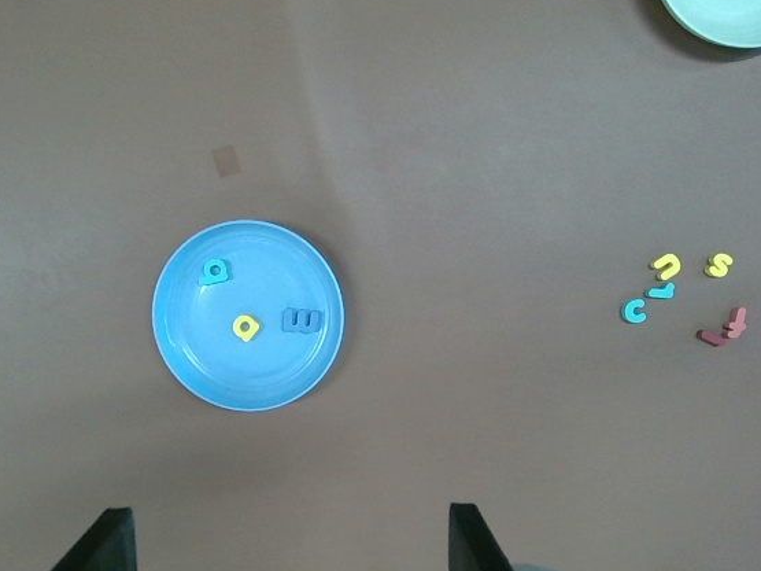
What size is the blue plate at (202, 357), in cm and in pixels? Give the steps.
True size ~ 19.8 cm
Opposite edges: (152, 315), (344, 315)
Size in the image = 344 - 152 = 192 px
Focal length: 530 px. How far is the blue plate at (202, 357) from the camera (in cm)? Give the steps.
Depth = focal length * true size / size in the image = 530 * 19.8 / 192 = 54.7 cm
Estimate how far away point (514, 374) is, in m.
0.572
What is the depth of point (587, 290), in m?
0.560
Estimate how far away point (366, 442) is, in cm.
58.4
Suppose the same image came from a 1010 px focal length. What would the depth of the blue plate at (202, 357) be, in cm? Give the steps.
Depth = focal length * true size / size in the image = 1010 * 19.8 / 192 = 104.2 cm
